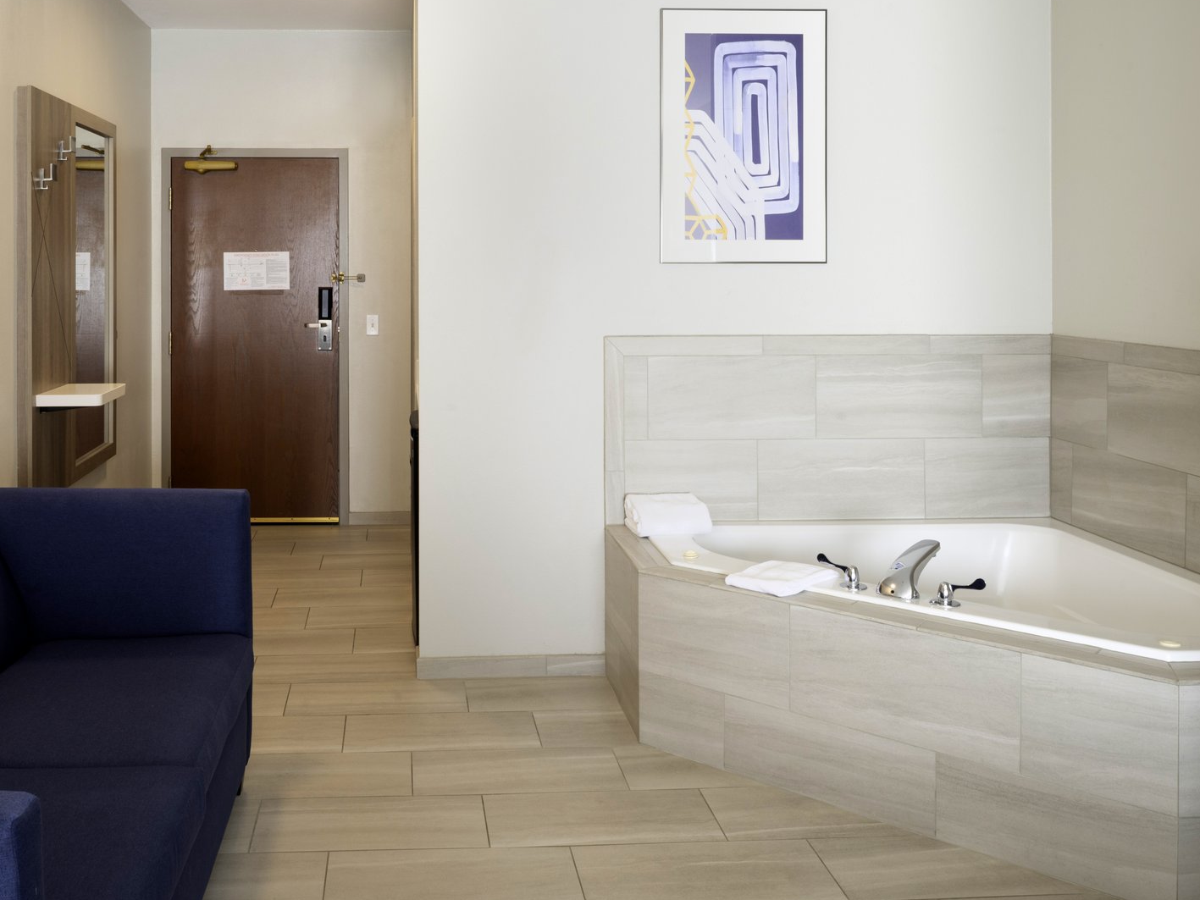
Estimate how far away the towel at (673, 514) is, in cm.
395.0
